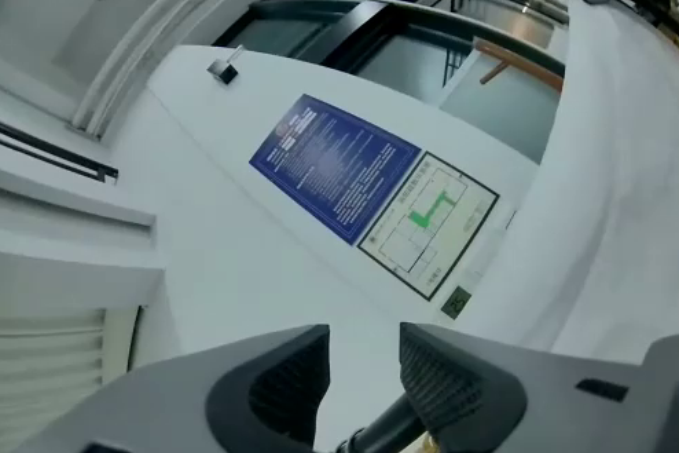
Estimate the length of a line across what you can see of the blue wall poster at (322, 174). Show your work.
True size: about 29.3 cm
Endpoints: (300, 204), (363, 120)
Size in the image = sqrt((363 - 300)^2 + (204 - 120)^2) = 105 px
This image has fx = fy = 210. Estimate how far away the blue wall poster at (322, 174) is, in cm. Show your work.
Depth = focal length * true size / size in the image = 210 * 29.3 / 105 = 58.6 cm
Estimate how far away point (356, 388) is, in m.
0.44
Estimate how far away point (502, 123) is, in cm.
83.9
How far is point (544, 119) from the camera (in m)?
0.79
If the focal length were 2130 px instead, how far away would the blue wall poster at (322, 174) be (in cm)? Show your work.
Depth = focal length * true size / size in the image = 2130 * 29.3 / 105 = 594.4 cm
